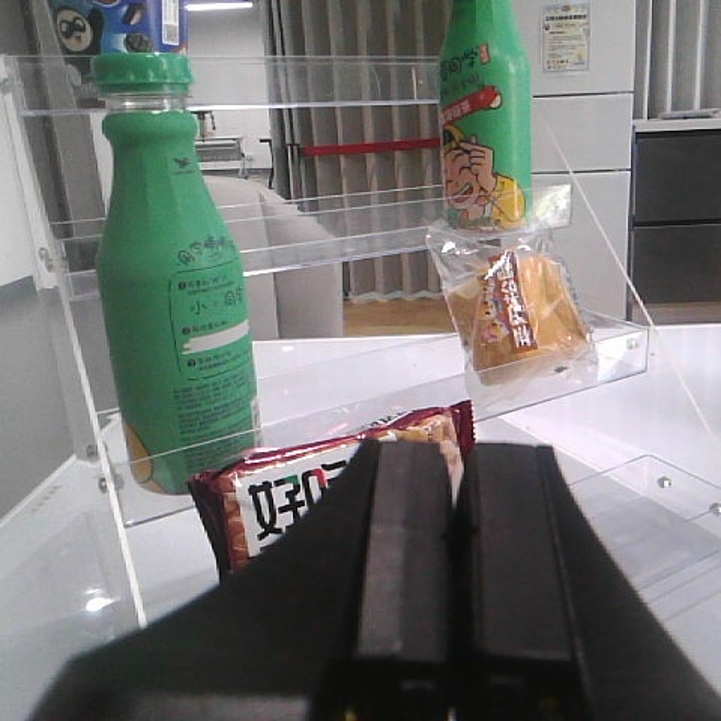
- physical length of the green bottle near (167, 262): 18.6 cm.
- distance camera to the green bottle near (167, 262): 33.0 cm.
